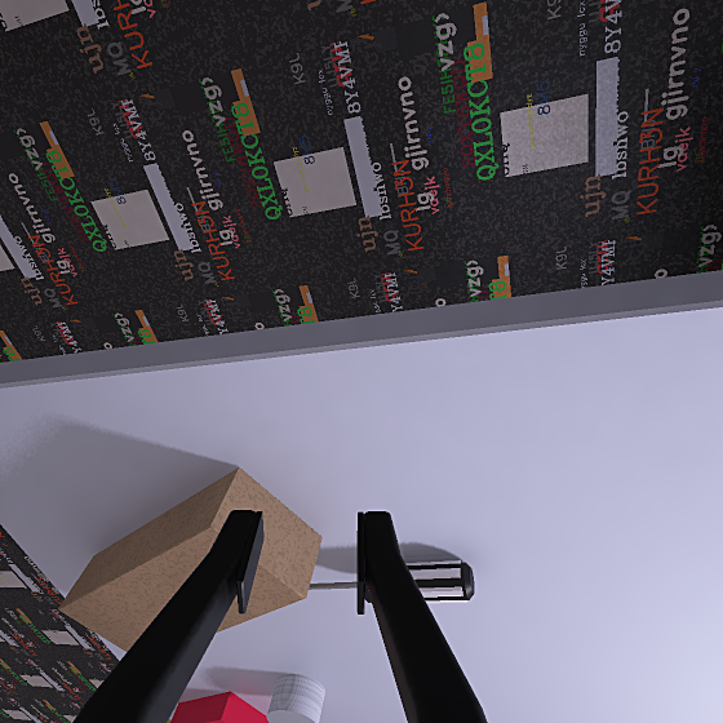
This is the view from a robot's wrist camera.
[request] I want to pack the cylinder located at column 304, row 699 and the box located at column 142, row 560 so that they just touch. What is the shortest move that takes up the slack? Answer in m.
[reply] 0.115
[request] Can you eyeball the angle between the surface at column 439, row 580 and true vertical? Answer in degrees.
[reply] 38
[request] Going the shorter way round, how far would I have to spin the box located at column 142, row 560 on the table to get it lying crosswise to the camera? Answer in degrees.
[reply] 41
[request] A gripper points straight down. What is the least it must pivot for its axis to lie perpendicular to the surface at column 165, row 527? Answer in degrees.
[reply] 90
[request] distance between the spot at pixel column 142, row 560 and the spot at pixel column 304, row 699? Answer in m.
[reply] 0.213
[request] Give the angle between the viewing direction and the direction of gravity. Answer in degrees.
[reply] 35
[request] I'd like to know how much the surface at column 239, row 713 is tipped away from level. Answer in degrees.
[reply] 90
